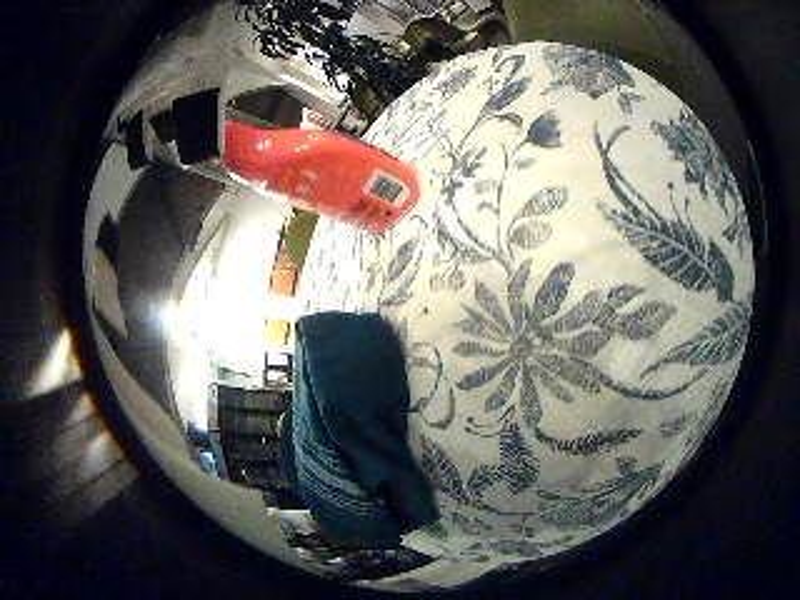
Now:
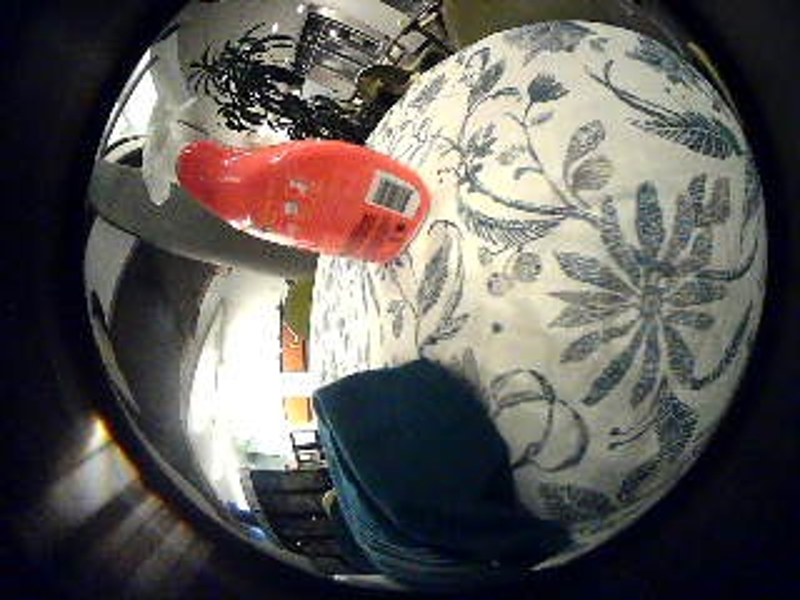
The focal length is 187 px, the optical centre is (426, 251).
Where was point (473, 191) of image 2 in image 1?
[448, 204]
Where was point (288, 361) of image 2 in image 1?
[278, 284]
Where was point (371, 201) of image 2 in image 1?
[367, 191]
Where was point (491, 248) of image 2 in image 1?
[441, 256]
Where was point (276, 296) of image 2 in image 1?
[279, 219]
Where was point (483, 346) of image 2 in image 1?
[414, 319]
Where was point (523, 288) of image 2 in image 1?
[449, 293]
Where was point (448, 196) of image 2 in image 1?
[431, 198]
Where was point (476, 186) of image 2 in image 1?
[451, 201]
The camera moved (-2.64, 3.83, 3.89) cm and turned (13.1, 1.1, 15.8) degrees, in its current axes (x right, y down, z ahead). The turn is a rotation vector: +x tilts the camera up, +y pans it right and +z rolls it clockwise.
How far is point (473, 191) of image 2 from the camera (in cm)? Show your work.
In image 1: (448, 204)
Lens distortion: small
Without the rotation = (448, 204) rotated by (-13.1, -1.1, -15.8) degrees = (436, 244)
Parallax in y = 244 - 191 = 53 px
Pixels from centre = 244 - 251 = -7 px
Depth = (focal length · move down - pixels from centre · move ahead) / parallax = (187 · 3.83 - (-7) · 3.89) / 53 = (716.21 - (-27.23)) / 53 = 743.44 / 53 = 14.0 cm
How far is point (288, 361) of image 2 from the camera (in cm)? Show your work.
In image 1: (278, 284)
Lens distortion: too large to triangulate
Estimated depth ≈ 327.3 cm
